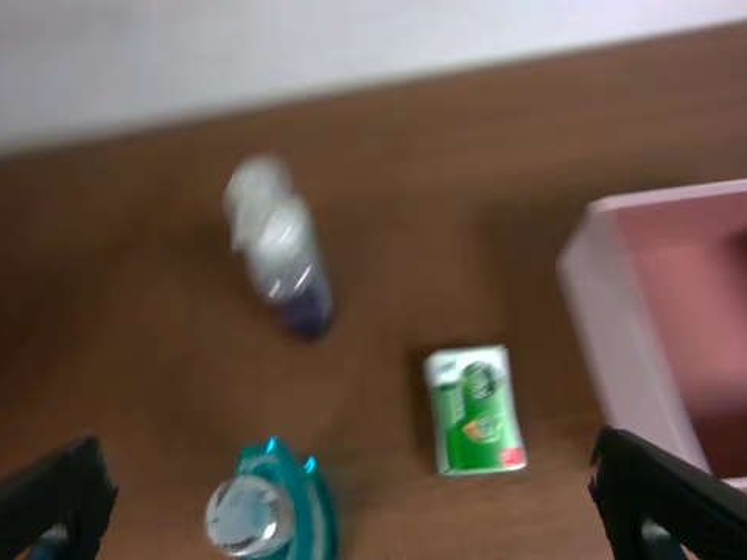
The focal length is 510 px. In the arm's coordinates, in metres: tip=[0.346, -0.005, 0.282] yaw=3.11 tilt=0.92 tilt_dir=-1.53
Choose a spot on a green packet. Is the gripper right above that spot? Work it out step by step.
Green packet: at (469, 375)
Going straight down, the gripper lands at: (393, 513)
Offset right in the image ≈ 0.058 m
Offset up in the image ≈ 0.092 m
Image right, in the arm's axes = (cos(yaw), sin(yaw)) = (cos(3.11), sin(3.11)) = (-1.000, 0.032)
Image up, in the arm's axes = (-sin(yaw), cos(yaw)) = (-0.032, -1.000)
Move = offset right · image right + offset up · image up = 0.058 · (-1.000, 0.032) + 0.092 · (-0.032, -1.000) = (-0.061, -0.090) m
New position = tip + move = (0.346, -0.005) + (-0.061, -0.090) = (0.285, -0.095) m
Distance to move = √((-0.061)² + (-0.090)²) = 0.109 m
Lined up (within 0.02 m)? 0.109 ≥ 0.02, so no
